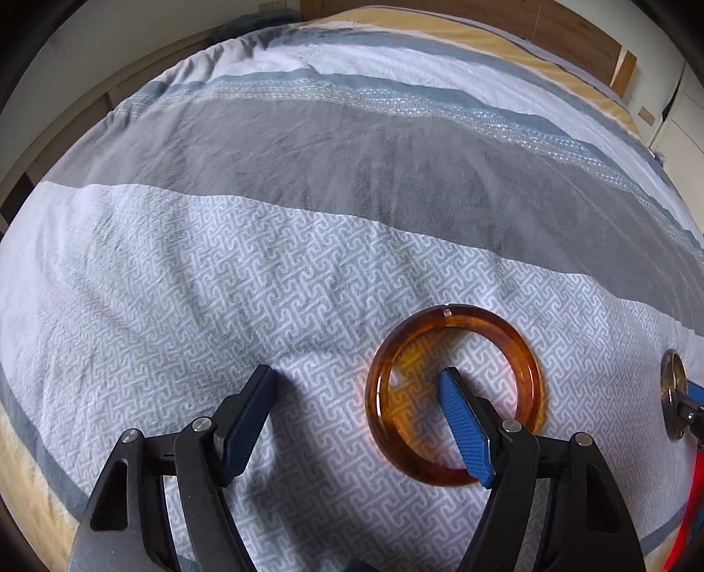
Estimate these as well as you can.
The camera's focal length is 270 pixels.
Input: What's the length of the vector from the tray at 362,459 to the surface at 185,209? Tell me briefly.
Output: This photo doesn't show any tray.
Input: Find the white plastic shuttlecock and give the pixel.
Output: I can't see the white plastic shuttlecock here.
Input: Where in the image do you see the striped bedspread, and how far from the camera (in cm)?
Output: 308,154, 15.3 centimeters
